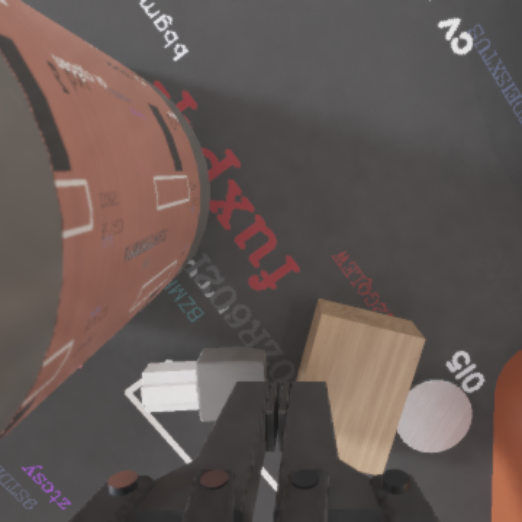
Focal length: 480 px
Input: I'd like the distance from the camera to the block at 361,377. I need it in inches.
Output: 5.1 inches
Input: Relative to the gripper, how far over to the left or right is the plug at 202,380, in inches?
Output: 0.9 inches to the left
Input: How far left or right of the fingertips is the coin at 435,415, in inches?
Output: 1.8 inches to the right
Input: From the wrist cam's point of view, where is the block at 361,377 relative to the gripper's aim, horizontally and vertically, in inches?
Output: 0.8 inches to the right / 0.1 inches up
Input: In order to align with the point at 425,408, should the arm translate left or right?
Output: right
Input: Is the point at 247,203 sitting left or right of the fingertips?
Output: left
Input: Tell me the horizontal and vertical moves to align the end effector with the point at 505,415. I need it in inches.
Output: 2.5 inches to the right / 0.5 inches down
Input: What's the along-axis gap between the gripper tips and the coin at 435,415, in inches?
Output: 0.8 inches
